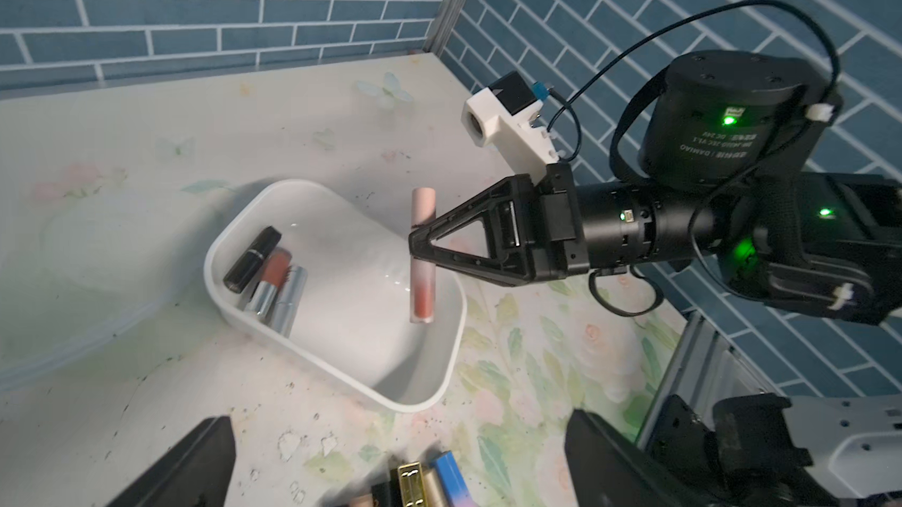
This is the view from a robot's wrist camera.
(1) how much distance between gripper fingers and the pink lipstick at (423, 290)
[centimetres] Round it.
Solution: about 16 centimetres
